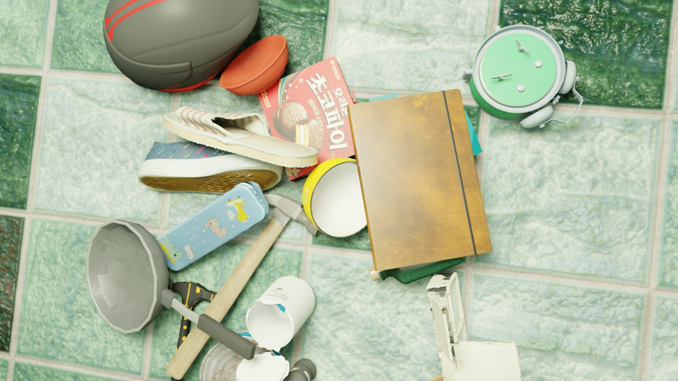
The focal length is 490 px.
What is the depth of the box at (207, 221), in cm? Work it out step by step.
Opposite edges: (165, 259), (263, 194)
Physical size across the view ≈ 18.0 cm
Size in the image = √((263 - 165)² + (259 - 194)²) = 118 px
Depth = focal length × physical size / size in the image = 490 × 18.0 / 118 = 74.7 cm
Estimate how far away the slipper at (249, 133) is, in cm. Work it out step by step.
Opposite edges: (164, 114), (317, 156)
Physical size across the view ≈ 23.1 cm
Size in the image = √((317 - 164)² + (156 - 114)²) = 159 px
Depth = focal length × physical size / size in the image = 490 × 23.1 / 159 = 71.2 cm
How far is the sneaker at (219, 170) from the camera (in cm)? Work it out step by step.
Opposite edges: (141, 165), (283, 170)
Physical size across the view ≈ 22.4 cm
Size in the image = √((283 - 141)² + (170 - 165)²) = 142 px
Depth = focal length × physical size / size in the image = 490 × 22.4 / 142 = 77.3 cm
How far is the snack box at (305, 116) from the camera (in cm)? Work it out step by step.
Opposite edges: (310, 65), (351, 157)
Physical size across the view ≈ 15.6 cm
Size in the image = √((351 - 310)² + (157 - 65)²) = 101 px
Depth = focal length × physical size / size in the image = 490 × 15.6 / 101 = 75.7 cm
